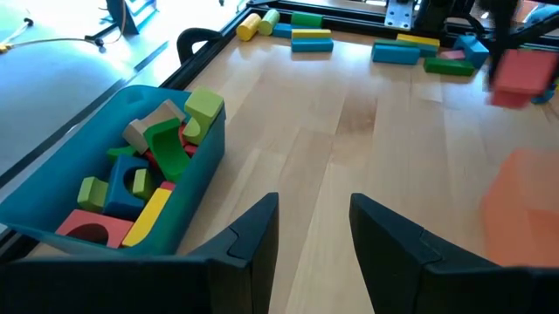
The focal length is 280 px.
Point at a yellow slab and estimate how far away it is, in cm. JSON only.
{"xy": [404, 37], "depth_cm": 53.1}
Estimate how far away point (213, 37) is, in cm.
50.1
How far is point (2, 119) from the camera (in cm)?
169.6
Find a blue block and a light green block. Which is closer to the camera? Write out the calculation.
Blue block: pixel (387, 53), depth ≈ 48.6 cm
Light green block: pixel (142, 186), depth ≈ 27.3 cm
Depths: 27.3 < 48.6
Closer: light green block
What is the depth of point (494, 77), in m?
0.225
